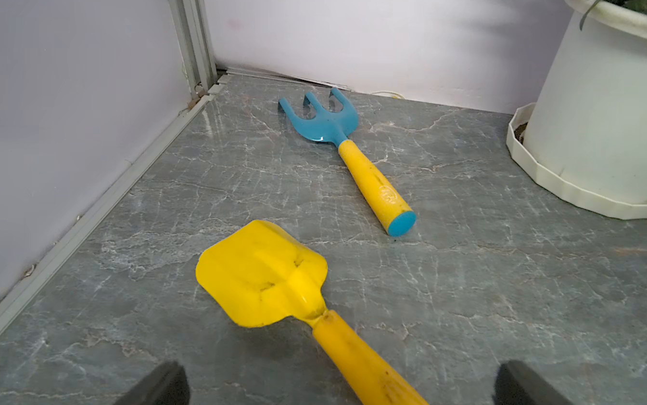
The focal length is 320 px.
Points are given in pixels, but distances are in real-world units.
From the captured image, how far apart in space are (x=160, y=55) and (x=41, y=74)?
5.73 inches

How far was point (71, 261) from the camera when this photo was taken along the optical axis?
0.235 meters

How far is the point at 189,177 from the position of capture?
0.970 ft

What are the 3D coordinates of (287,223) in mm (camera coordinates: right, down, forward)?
(-28, 16, 262)

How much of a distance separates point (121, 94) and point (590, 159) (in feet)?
1.470

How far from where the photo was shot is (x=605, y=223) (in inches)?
10.77

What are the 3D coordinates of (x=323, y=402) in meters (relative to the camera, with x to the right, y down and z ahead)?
(0.001, 0.101, 0.178)

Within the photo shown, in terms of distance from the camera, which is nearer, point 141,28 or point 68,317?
point 68,317

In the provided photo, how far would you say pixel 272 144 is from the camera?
1.092 feet

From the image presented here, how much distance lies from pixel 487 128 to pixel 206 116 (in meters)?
0.321

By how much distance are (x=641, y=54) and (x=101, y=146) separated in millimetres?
454

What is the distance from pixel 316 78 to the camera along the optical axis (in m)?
0.445

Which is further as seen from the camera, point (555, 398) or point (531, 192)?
point (531, 192)

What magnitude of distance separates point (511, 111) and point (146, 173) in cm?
43.0

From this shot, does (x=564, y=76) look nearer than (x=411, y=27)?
Yes

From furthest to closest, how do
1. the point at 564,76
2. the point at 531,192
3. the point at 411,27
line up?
1. the point at 411,27
2. the point at 531,192
3. the point at 564,76

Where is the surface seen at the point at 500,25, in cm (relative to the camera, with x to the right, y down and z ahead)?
(20.3, -19.0, 36.0)

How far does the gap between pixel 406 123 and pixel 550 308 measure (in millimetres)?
224

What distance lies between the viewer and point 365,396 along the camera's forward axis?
16.3 cm

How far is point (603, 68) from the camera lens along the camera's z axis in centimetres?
22.6

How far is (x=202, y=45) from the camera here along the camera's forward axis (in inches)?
16.93

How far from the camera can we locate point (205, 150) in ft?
1.062

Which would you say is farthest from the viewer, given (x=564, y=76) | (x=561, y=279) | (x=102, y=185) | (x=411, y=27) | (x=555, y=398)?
(x=411, y=27)
